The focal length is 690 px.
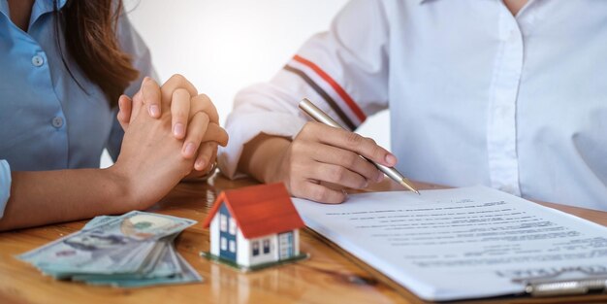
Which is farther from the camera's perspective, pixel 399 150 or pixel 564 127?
pixel 399 150

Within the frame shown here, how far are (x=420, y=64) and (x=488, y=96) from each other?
0.16 meters

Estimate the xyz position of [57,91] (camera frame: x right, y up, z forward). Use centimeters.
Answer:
(-38, 9, 106)

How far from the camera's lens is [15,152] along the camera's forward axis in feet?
3.33

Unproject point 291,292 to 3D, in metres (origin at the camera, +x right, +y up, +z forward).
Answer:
(-0.01, -0.11, 0.53)

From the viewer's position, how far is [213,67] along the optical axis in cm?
345

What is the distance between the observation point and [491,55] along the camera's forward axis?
3.90ft

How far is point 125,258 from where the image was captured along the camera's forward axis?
569 mm

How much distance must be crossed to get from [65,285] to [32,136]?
0.55m

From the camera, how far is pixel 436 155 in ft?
4.18

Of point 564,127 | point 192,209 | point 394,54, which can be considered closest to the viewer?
point 192,209

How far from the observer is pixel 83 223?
0.77m

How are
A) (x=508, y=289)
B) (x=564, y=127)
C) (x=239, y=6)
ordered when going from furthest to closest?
(x=239, y=6), (x=564, y=127), (x=508, y=289)

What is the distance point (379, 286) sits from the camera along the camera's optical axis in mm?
551

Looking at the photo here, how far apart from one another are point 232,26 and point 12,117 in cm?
245

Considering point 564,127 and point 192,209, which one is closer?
point 192,209

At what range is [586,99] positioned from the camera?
1089 mm

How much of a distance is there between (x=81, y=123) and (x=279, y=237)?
2.09ft

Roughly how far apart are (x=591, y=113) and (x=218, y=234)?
725mm

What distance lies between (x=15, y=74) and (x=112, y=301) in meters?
0.59

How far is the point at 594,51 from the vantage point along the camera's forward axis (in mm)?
1095

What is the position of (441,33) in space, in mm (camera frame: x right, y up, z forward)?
(254, 218, 1267)

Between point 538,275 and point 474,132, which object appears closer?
point 538,275
